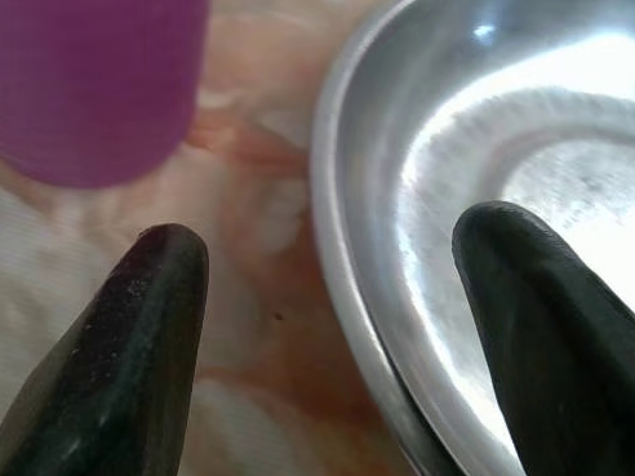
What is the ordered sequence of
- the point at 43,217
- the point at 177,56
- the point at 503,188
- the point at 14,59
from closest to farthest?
the point at 14,59, the point at 177,56, the point at 43,217, the point at 503,188

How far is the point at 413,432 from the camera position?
0.089 metres

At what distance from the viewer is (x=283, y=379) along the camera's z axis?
0.121m

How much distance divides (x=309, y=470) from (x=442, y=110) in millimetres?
109

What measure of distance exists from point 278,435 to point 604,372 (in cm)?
7.3

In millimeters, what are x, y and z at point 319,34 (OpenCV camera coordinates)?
(1, -70, 177)

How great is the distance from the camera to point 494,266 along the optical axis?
0.290ft

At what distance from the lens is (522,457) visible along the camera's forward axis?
0.081 metres

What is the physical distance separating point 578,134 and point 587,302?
0.119 meters

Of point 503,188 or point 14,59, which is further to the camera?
point 503,188

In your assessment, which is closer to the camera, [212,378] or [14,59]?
[14,59]

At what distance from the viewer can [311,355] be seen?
4.92 inches

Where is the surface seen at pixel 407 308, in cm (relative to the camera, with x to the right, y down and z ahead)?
(2.2, 1.8, 13.2)

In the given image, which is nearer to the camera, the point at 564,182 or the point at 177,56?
the point at 177,56

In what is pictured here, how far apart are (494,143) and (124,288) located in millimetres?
125

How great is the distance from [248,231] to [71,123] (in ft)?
0.169

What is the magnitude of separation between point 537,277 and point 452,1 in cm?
10.2

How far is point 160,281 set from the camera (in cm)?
7.6

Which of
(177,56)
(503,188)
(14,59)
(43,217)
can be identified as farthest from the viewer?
(503,188)

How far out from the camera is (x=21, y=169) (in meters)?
0.128

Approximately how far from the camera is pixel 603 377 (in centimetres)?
6.3

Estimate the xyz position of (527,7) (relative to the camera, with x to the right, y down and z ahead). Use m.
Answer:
(0.064, -0.071, 0.159)

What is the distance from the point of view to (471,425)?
0.122 metres
